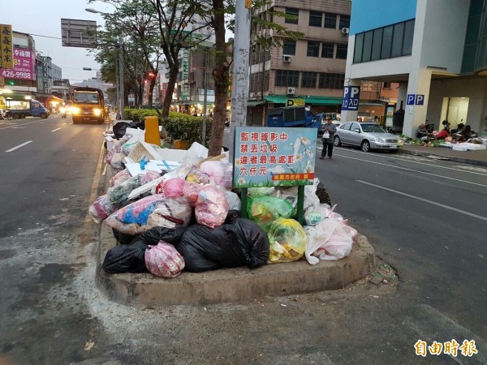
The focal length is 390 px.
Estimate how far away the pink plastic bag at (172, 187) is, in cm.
403.1
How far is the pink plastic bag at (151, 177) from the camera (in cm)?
533.6
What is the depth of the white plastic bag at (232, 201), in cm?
428.9
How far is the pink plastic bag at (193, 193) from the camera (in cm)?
395.3
